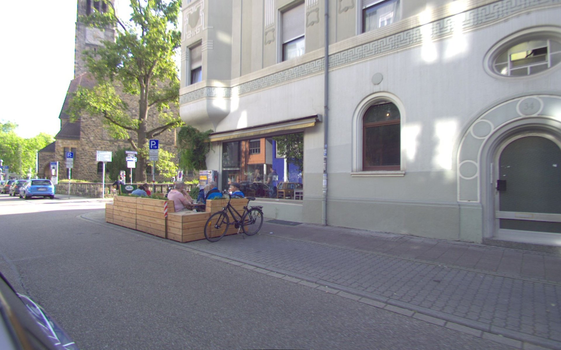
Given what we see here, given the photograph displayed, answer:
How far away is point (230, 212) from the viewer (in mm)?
7208

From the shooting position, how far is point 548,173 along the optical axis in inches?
231

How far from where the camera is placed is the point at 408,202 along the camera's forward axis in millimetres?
7227

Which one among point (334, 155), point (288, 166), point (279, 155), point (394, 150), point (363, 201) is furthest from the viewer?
point (288, 166)

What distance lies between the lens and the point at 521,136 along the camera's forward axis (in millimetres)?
6094

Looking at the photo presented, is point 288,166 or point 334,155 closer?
point 334,155

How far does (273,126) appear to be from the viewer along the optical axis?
9.99m

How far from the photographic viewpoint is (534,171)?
6.00 meters

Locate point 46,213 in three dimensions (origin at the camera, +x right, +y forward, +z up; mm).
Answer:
(-10004, 12698, -1685)

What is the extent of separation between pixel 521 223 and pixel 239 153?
12744mm

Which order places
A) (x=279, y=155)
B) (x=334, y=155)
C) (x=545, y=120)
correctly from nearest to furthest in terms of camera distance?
(x=545, y=120)
(x=334, y=155)
(x=279, y=155)

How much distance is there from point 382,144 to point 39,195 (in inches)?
934

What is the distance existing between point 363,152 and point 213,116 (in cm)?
651

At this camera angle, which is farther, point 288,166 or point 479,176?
point 288,166

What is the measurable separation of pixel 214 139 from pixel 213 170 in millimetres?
1323

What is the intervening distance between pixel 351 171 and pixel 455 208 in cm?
272

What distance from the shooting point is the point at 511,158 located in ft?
20.4

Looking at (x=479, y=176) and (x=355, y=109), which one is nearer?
(x=479, y=176)

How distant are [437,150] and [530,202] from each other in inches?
79.1

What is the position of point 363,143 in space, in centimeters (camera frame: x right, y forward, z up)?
(250, 838, 86)

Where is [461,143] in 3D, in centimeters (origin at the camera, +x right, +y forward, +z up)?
(415, 653, 68)

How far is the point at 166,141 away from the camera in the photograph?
138ft

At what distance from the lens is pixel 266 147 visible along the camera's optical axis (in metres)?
17.5
